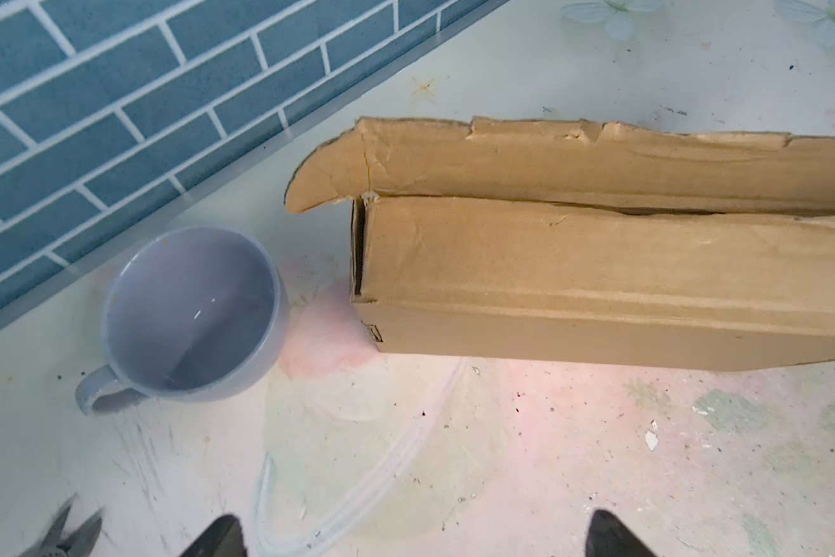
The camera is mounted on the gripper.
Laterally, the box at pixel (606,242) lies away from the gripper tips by 9.3 cm to the right.
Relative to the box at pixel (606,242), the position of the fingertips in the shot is lower.
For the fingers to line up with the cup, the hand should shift 17.6 cm to the left.
